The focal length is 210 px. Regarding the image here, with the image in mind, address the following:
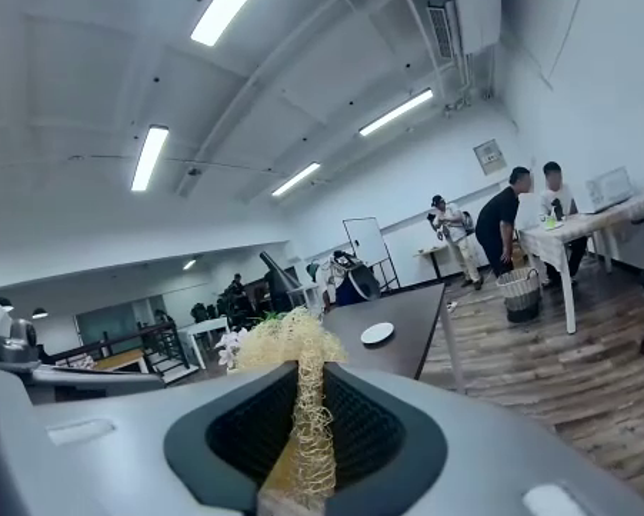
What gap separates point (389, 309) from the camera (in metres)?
1.055

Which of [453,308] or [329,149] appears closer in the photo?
[453,308]

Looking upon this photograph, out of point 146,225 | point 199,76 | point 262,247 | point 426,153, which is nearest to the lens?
point 199,76

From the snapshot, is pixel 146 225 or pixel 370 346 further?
pixel 146 225

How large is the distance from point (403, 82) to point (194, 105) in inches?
118.26

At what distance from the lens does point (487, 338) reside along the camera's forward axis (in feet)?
5.115

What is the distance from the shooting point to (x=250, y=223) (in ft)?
16.300

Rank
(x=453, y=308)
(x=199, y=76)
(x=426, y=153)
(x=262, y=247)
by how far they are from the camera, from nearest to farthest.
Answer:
1. (x=199, y=76)
2. (x=453, y=308)
3. (x=426, y=153)
4. (x=262, y=247)

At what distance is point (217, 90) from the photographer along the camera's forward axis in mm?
2115

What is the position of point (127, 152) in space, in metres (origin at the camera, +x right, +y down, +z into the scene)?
(-2.787, -1.536, 2.281)

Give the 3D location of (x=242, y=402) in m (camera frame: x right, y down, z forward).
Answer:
(-0.028, 0.051, 0.065)

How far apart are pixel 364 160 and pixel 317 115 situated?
162.5cm

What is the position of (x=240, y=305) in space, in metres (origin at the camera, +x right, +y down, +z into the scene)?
(-1.794, 1.043, 4.533)

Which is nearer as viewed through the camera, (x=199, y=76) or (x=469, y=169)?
(x=199, y=76)

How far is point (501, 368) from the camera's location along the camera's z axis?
113.9cm

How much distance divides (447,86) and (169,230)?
545.8 cm

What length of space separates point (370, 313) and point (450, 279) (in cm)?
341.3

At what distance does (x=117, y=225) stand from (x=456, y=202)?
19.515 feet

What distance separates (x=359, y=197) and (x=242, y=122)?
2815 mm

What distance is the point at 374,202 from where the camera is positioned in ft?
14.443

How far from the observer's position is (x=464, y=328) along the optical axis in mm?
1927

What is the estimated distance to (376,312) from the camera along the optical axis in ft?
3.572

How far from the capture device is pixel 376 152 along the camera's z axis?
4193 millimetres
